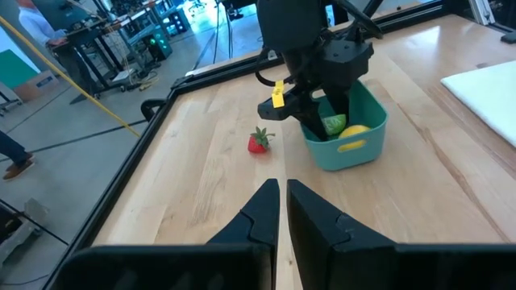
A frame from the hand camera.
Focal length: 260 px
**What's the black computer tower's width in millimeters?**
349 millimetres

